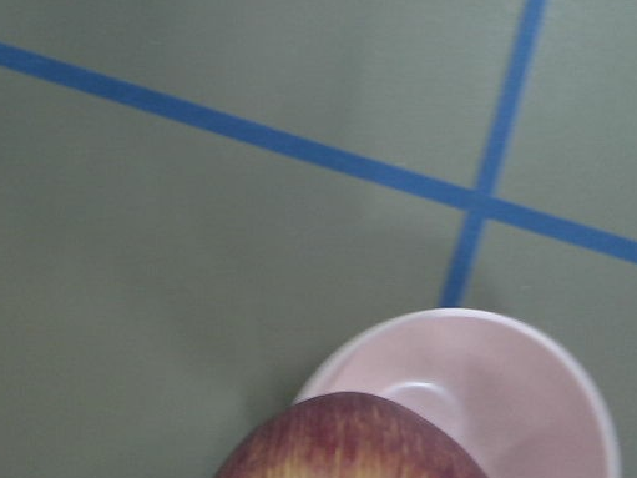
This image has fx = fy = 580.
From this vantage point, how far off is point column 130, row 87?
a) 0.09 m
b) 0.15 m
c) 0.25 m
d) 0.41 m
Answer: c
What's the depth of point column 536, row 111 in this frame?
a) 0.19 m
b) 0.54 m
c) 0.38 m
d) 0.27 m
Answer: d
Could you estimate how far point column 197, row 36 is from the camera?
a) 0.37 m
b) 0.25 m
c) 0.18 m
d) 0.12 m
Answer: b
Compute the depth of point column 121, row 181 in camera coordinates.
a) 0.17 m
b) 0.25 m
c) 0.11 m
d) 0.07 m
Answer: b
